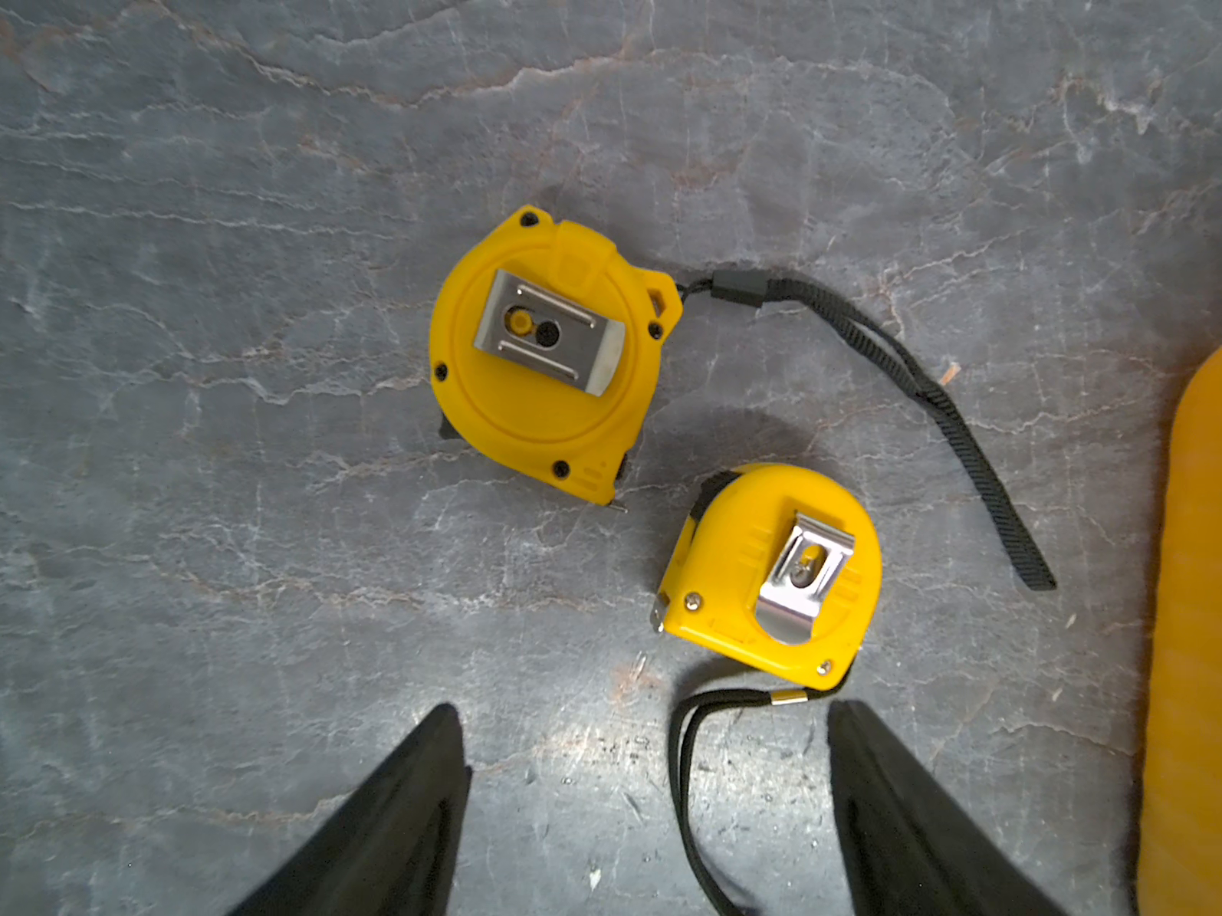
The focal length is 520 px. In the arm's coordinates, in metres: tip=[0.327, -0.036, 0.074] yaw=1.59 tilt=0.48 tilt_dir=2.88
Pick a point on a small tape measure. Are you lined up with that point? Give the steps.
Small tape measure: at (553, 323)
Where the gripper would land: (610, 620)
Error right in the image ≈ -0.015 m
Error up in the image ≈ 0.078 m
Image right, in the arm's axes = (cos(yaw), sin(yaw)) = (cos(1.59), sin(1.59)) = (-0.019, 1.000)
Image up, in the arm's axes = (-sin(yaw), cos(yaw)) = (-1.000, -0.019)
Move = error right × image right + error up × image up = -0.015 × (-0.019, 1.000) + 0.078 × (-1.000, -0.019) = (-0.078, -0.016) m
Target = tip + move = (0.327, -0.036) + (-0.078, -0.016) = (0.249, -0.052) m
Length of the move = √((-0.078)² + (-0.016)²) = 0.080 m
Lined up (within 0.02 m)? 0.080 ≥ 0.02, so no
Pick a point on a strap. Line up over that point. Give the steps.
Strap: at (733, 285)
Where the gripper would land: (610, 620)
Error right in the image ≈ 0.037 m
Error up in the image ≈ 0.094 m
Image right, in the arm's axes = (cos(yaw), sin(yaw)) = (cos(1.59), sin(1.59)) = (-0.019, 1.000)
Image up, in the arm's axes = (-sin(yaw), cos(yaw)) = (-1.000, -0.019)
Move = error right × image right + error up × image up = 0.037 × (-0.019, 1.000) + 0.094 × (-1.000, -0.019) = (-0.095, 0.035) m
Target = tip + move = (0.327, -0.036) + (-0.095, 0.035) = (0.232, -0.001) m
Length of the move = √((-0.095)² + 0.035²) = 0.101 m
Already lined up (within 0.02 m)? 0.101 ≥ 0.02, so no
